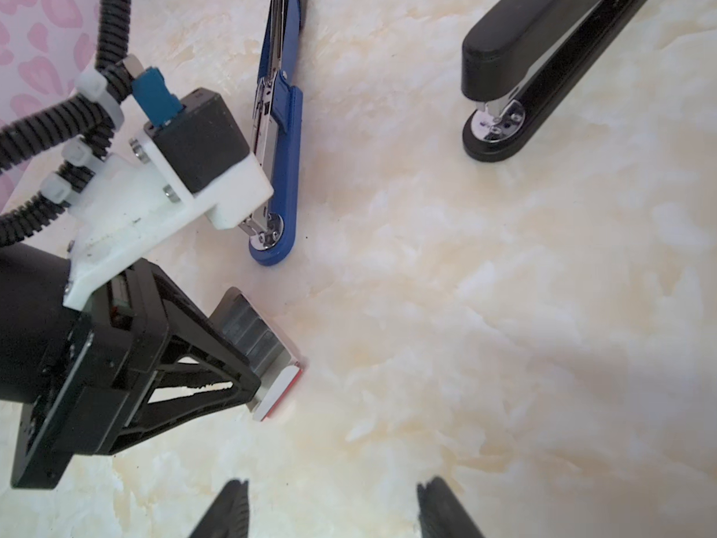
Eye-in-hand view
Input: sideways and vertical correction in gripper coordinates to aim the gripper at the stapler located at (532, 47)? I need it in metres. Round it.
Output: Shift 0.10 metres to the right and 0.10 metres up.
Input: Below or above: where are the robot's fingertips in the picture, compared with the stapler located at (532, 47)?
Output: In the picture, the robot's fingertips are below the stapler located at (532, 47).
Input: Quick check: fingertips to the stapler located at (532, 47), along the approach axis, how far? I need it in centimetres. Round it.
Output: Looks like 15 centimetres.
